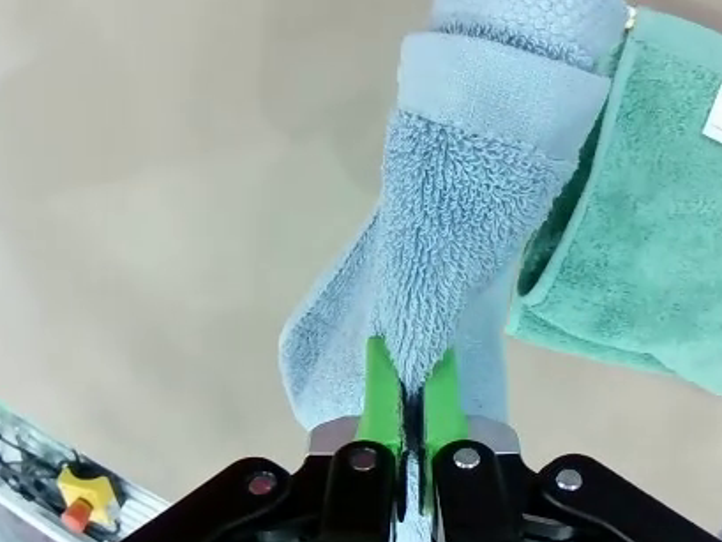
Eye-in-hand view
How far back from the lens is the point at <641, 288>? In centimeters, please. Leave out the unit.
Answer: 32.1
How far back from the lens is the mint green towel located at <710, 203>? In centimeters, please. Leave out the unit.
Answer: 29.5
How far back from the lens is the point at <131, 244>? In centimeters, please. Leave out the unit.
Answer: 48.1
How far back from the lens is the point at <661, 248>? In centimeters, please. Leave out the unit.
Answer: 31.1
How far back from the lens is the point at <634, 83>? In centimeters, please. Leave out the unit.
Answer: 28.6
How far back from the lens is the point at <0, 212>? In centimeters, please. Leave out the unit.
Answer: 53.0
